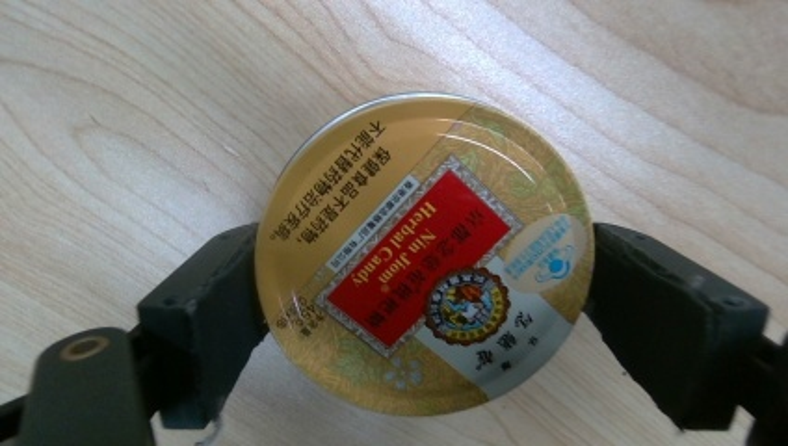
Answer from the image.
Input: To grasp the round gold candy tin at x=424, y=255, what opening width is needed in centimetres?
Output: approximately 6 centimetres
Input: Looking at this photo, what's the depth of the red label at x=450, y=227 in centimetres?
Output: approximately 7 centimetres
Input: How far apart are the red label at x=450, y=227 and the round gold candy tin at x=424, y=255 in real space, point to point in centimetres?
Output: approximately 1 centimetre
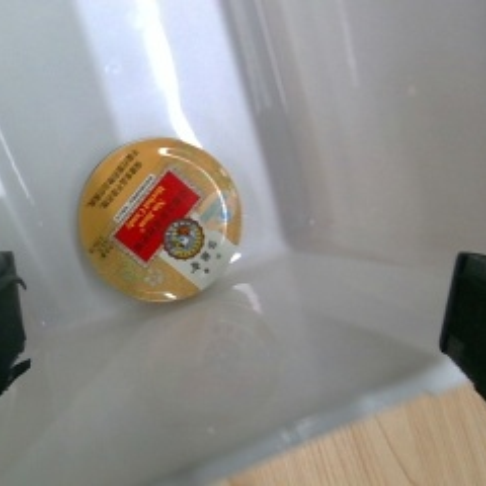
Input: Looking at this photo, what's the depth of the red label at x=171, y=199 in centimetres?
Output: approximately 20 centimetres
